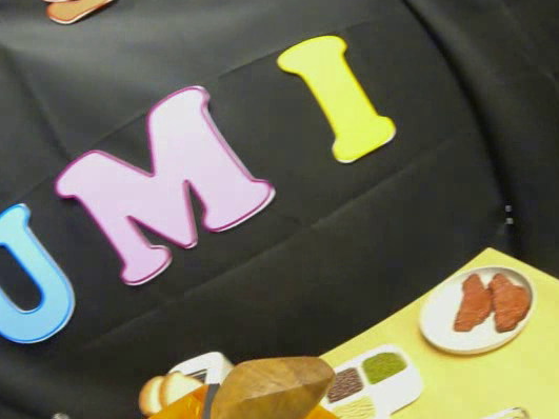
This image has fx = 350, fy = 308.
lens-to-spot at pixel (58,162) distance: 58.3 centimeters
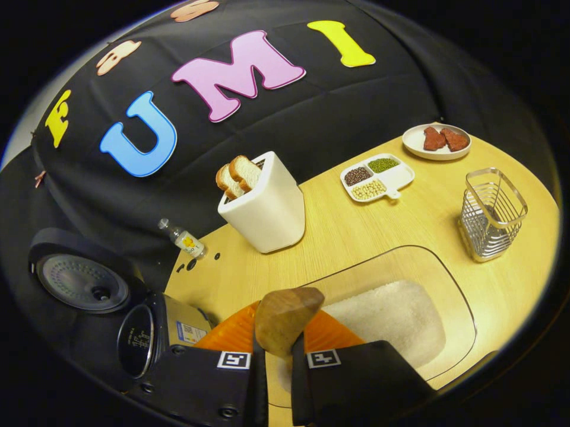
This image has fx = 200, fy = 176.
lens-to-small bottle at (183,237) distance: 57.9 centimeters
